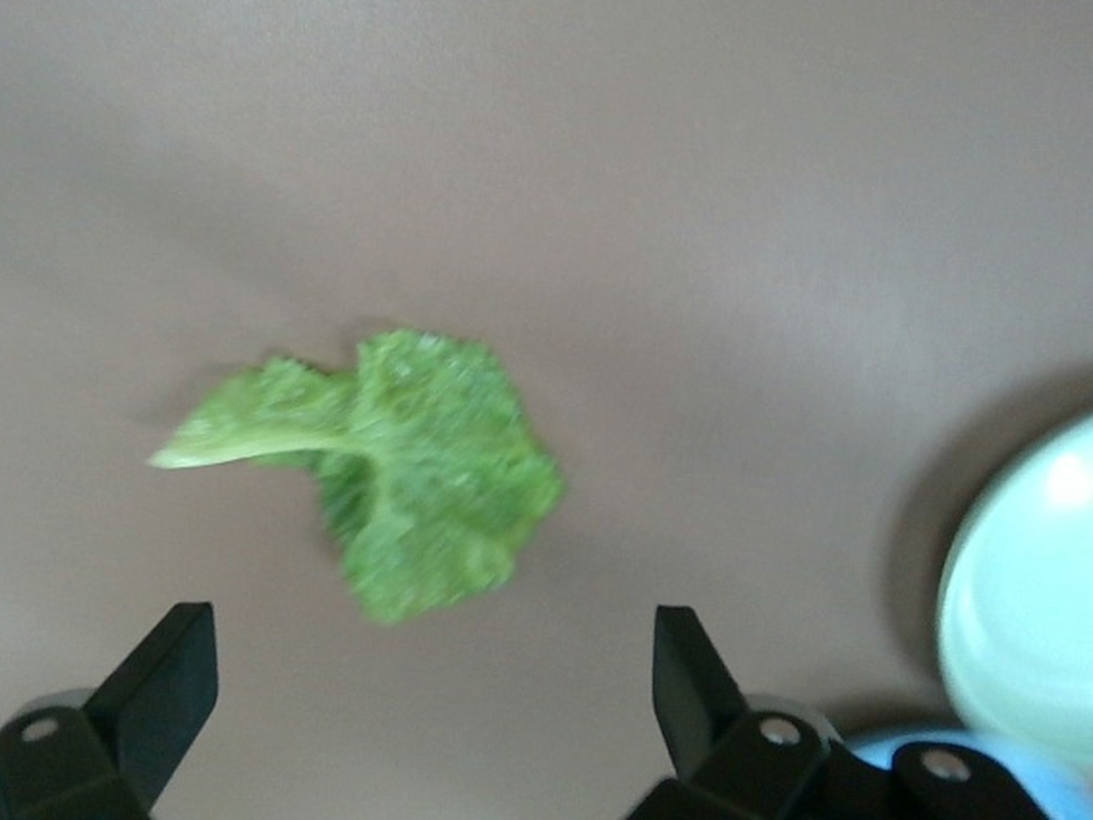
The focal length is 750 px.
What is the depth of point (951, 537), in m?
0.36
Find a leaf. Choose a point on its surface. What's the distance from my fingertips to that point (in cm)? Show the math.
Where the fingertips would meet: at (434, 648), depth ≈ 16.4 cm
Leaf: at (425, 458), depth ≈ 32.6 cm
Forward = object depth - fingertip depth = 32.6 - 16.4 = 16.2 cm
Right of the fingertips ≈ -1.4 cm
Down from the fingertips ≈ -2.2 cm
Distance = sqrt(forward^2 + right^2 + down^2) = sqrt(16.2^2 + (-1.4)^2 + (-2.2)^2) = 16.4 cm
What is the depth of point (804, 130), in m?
0.31
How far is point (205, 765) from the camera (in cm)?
39.5
